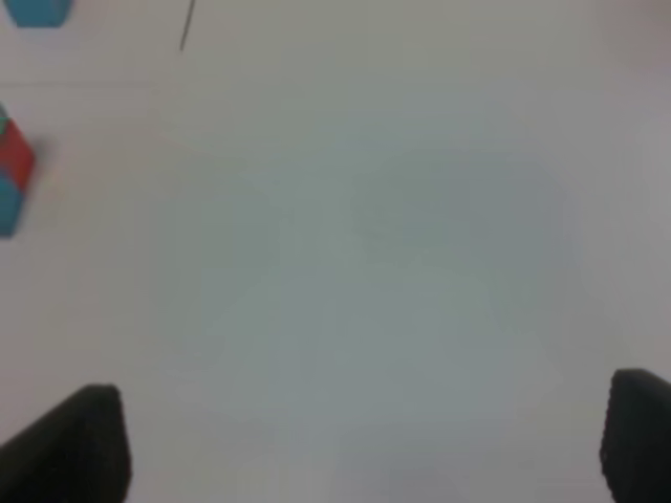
<question>What is the direct line distance between the spot at pixel 314,327 and the spot at pixel 459,302?
A. 99 mm
B. 175 mm
C. 309 mm
D. 56 mm</question>
<answer>A</answer>
<question>Which sits closer to the camera, the spot at pixel 134,70 or the spot at pixel 314,327, in this frame?
A. the spot at pixel 134,70
B. the spot at pixel 314,327</question>
<answer>B</answer>
<question>what depth is the spot at pixel 459,302 at
A. 425 mm
B. 674 mm</question>
<answer>A</answer>
<question>What's the distance from my viewpoint to the spot at pixel 458,311?
A. 286 mm
B. 421 mm</question>
<answer>B</answer>
<question>Need depth of the spot at pixel 564,439 from the camera.
A. 371 mm
B. 540 mm</question>
<answer>A</answer>
<question>How far does the camera sit from the spot at pixel 559,347?
A. 406 mm
B. 209 mm</question>
<answer>A</answer>
<question>How far off is the spot at pixel 393,471 from whoever took this picture?
A. 179 mm
B. 359 mm</question>
<answer>B</answer>
